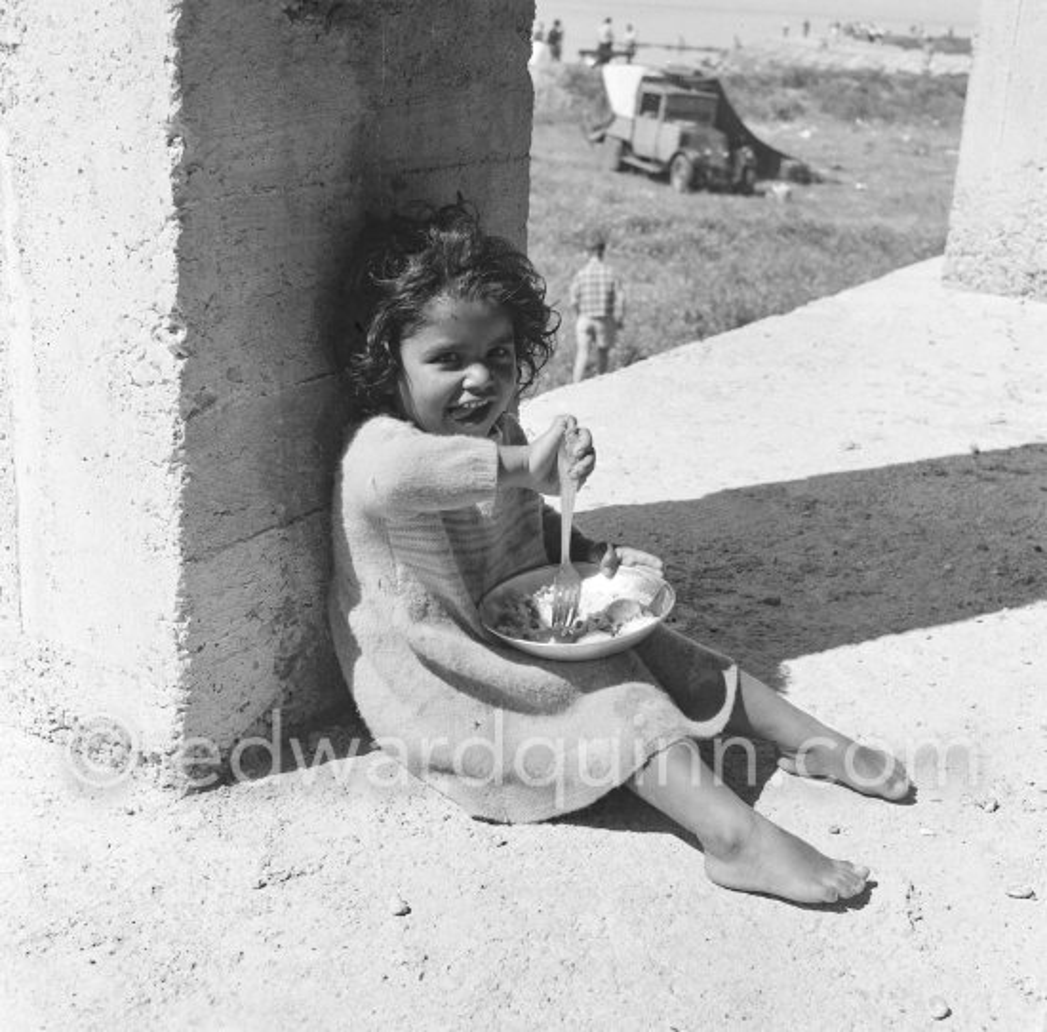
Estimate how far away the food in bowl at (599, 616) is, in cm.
321.9
